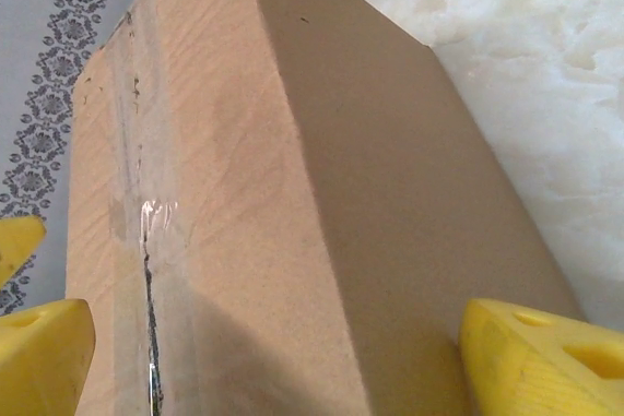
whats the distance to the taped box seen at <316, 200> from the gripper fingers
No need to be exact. roughly 3cm
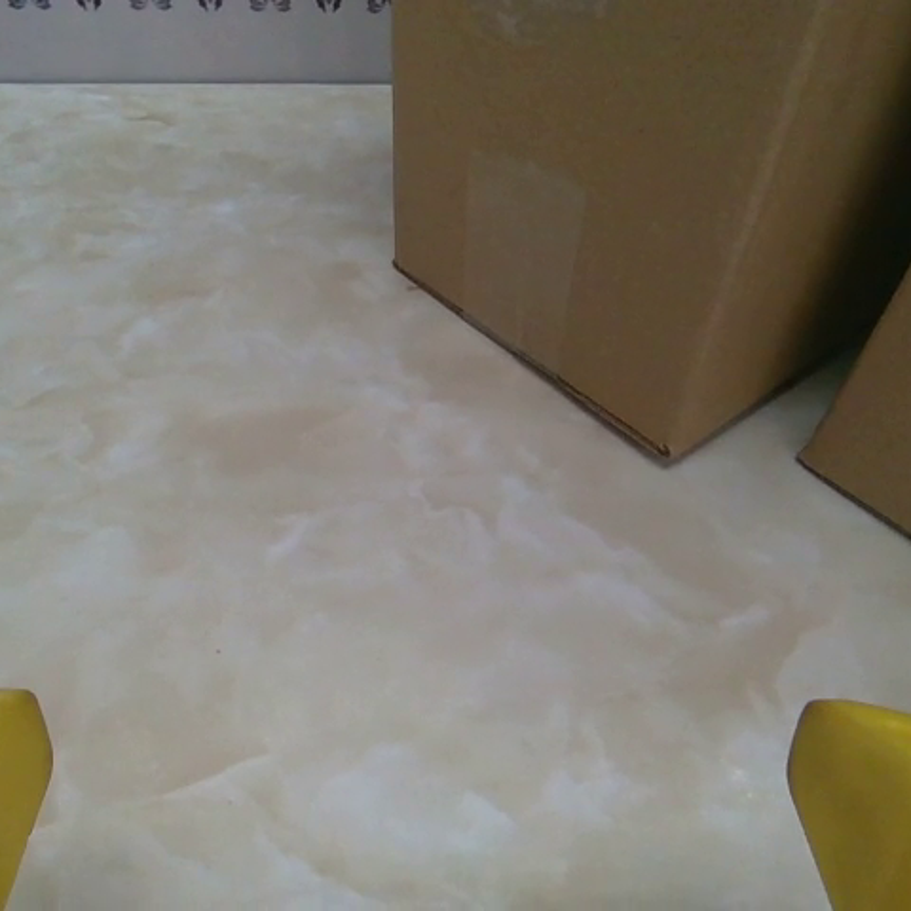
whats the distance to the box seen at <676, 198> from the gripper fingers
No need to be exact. roughly 14cm
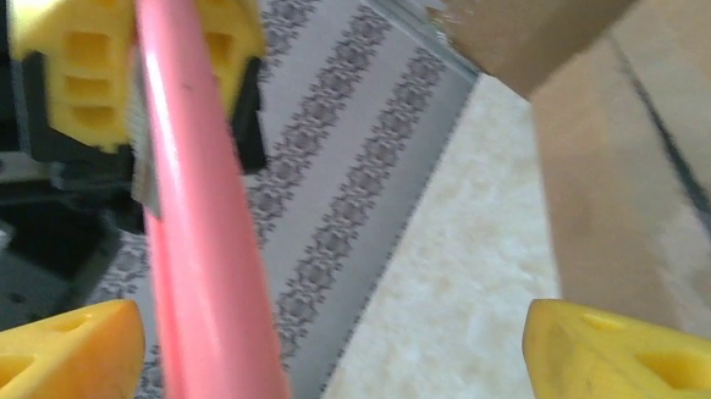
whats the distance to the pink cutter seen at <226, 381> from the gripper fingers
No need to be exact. roughly 3cm
